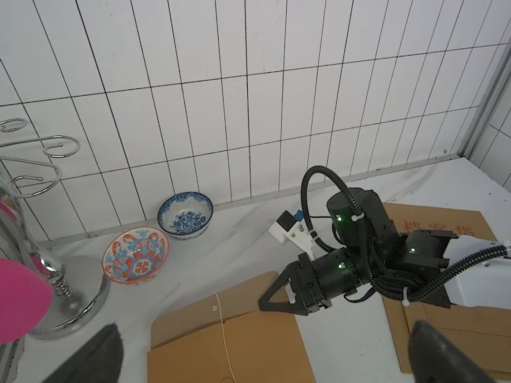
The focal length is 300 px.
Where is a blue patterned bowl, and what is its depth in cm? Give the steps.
Pixel: (136, 252)
Edges: (127, 231), (144, 281)
Size in the image = √((144 - 127)² + (281 - 231)²) = 53 px
Actual size ≈ 11.6 cm
Depth = focal length · actual size / size in the image = 300 · 11.6 / 53 = 65.7 cm
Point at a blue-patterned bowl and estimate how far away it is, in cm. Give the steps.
Pixel: (186, 210)
Edges: (167, 233), (205, 195)
Size in the image = √((205 - 167)² + (233 - 195)²) = 54 px
Actual size ≈ 12.1 cm
Depth = focal length · actual size / size in the image = 300 · 12.1 / 54 = 67.2 cm
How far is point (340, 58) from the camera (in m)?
0.61
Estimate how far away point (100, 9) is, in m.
0.47
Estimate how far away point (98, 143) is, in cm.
57.5
